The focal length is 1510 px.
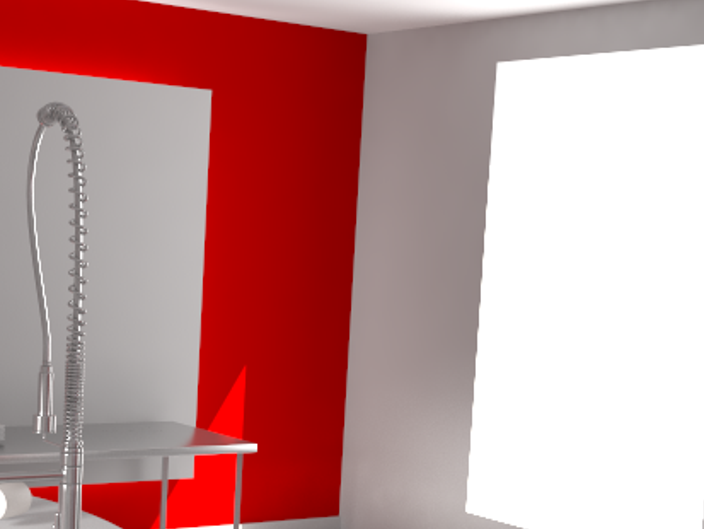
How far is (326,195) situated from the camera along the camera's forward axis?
7.80 m

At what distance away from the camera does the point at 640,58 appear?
670 cm

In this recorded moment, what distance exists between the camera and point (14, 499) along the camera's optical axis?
133 inches

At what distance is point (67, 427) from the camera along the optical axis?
270 centimetres

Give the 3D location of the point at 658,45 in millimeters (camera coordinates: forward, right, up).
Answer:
(6334, 1247, 884)

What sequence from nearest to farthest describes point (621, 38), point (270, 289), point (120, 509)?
point (621, 38)
point (120, 509)
point (270, 289)

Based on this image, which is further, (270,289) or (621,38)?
(270,289)

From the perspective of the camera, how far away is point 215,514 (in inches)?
295

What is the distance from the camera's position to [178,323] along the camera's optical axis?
22.8ft

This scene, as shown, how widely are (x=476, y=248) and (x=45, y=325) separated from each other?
453 centimetres

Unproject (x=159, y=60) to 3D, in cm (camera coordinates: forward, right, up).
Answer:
(718, -91, 95)

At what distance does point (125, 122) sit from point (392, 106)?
155 centimetres

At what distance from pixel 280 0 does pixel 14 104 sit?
130 centimetres

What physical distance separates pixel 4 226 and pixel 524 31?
248 centimetres

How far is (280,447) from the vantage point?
7.70 m

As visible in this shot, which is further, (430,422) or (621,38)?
(430,422)

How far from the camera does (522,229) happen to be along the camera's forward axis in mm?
7263

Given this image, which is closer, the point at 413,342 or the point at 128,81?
the point at 128,81

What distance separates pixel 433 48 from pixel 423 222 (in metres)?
0.84

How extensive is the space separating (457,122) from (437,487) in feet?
5.76

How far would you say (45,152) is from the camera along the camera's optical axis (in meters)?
6.52

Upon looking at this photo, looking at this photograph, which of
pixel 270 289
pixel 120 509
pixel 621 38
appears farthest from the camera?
pixel 270 289

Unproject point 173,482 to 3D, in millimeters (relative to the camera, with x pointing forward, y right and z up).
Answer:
(7328, -878, -1064)
